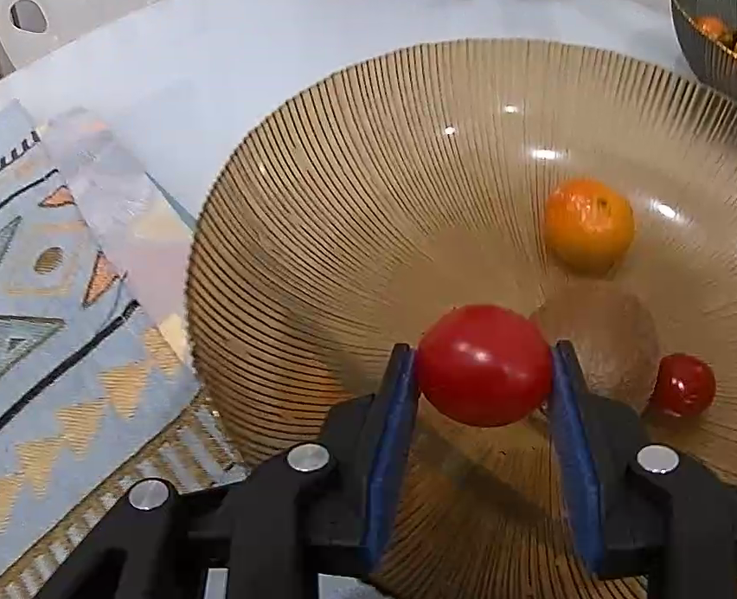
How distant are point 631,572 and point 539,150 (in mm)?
237

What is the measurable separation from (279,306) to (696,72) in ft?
1.109

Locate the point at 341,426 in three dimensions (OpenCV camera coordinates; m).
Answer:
(-0.005, 0.023, 0.096)

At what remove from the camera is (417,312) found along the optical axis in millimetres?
233

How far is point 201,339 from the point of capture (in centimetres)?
15.1

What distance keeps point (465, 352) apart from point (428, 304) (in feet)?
0.415

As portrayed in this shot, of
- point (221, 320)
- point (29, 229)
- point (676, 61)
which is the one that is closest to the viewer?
point (221, 320)

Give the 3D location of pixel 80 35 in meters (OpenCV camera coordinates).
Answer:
(-0.364, -0.291, 0.517)

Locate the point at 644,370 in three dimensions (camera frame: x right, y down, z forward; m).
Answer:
(0.094, 0.027, 0.167)

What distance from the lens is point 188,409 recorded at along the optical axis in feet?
0.640

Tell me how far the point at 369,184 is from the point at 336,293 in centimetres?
5.4

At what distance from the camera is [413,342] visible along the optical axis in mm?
222

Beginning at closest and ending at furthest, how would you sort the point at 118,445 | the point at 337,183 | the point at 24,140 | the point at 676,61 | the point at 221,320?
the point at 221,320
the point at 118,445
the point at 337,183
the point at 24,140
the point at 676,61

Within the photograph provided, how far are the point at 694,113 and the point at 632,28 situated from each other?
280mm

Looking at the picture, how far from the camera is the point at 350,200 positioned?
23.5 centimetres

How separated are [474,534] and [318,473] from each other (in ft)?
0.321

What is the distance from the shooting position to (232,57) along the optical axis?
39.3cm

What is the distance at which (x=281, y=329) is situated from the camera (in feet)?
0.629

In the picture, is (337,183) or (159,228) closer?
(337,183)

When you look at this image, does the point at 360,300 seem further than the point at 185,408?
Yes

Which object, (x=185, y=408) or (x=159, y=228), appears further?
(x=159, y=228)

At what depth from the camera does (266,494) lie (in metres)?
0.075

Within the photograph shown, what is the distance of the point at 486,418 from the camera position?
111 mm
